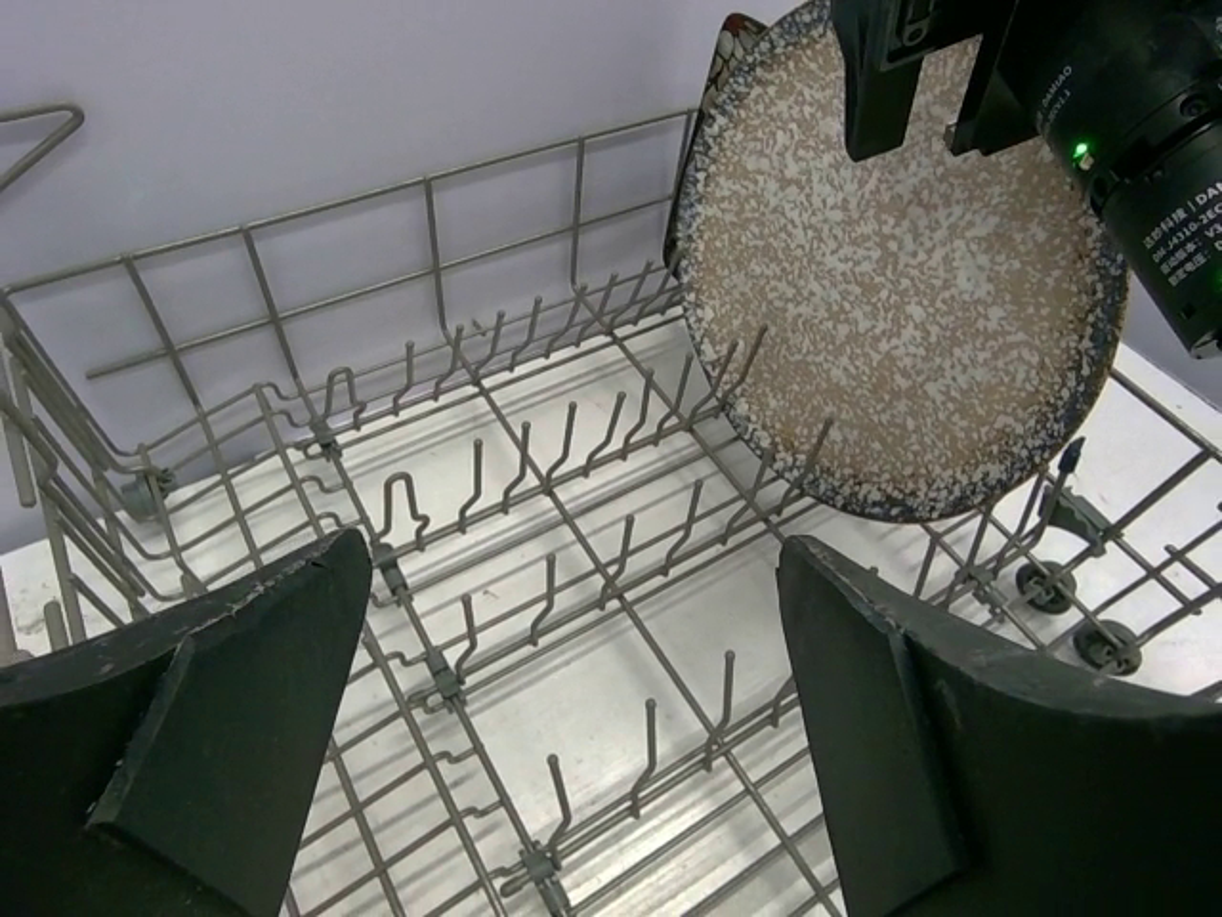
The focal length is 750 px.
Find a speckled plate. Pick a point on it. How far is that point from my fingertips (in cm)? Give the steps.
Where the fingertips would meet: pixel (569, 550), depth ≈ 14.9 cm
Speckled plate: pixel (936, 295), depth ≈ 36.7 cm
Forward = object depth - fingertip depth = 36.7 - 14.9 = 21.8 cm
Right of the fingertips ≈ 17.3 cm
Down from the fingertips ≈ -10.1 cm
Distance = sqrt(forward^2 + right^2 + down^2) = sqrt(21.8^2 + 17.3^2 + (-10.1)^2) = 29.6 cm
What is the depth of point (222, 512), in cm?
47.6
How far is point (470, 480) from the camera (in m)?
0.496
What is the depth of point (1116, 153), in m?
0.212
